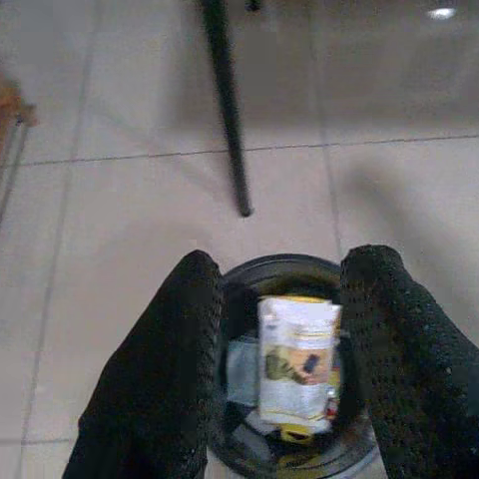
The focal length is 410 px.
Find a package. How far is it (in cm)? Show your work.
Pixel: (296, 328)
Edges: (289, 423), (299, 301)
Apparent size = sqrt((299 - 289)^2 + (423 - 301)^2) = 122 px
Actual size: about 16.8 cm
Depth = focal length * actual size / apparent size = 410 * 16.8 / 122 = 56.5 cm
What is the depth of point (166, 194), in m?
0.852
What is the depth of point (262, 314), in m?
0.576
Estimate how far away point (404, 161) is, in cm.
84.3
